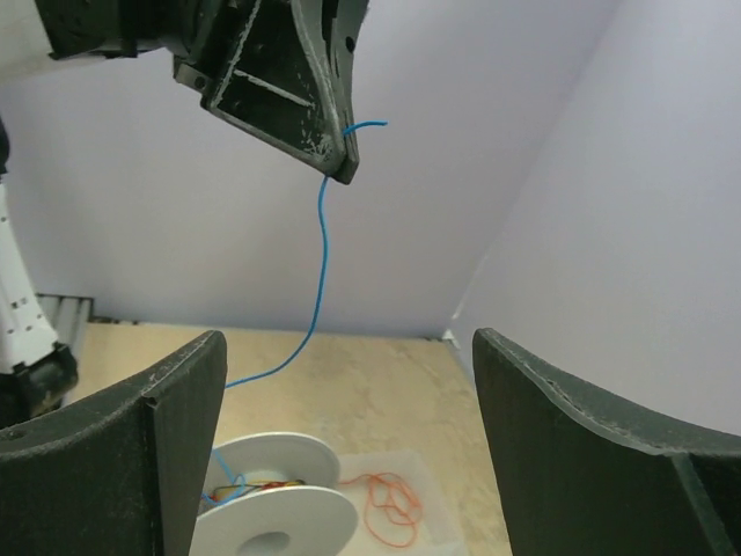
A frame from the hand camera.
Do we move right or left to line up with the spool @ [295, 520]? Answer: Going by the photo, left.
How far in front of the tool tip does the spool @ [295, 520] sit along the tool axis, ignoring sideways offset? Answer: I'd say 4.3 cm.
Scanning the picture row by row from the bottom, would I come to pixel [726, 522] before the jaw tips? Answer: Yes.
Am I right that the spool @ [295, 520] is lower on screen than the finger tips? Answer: Yes.
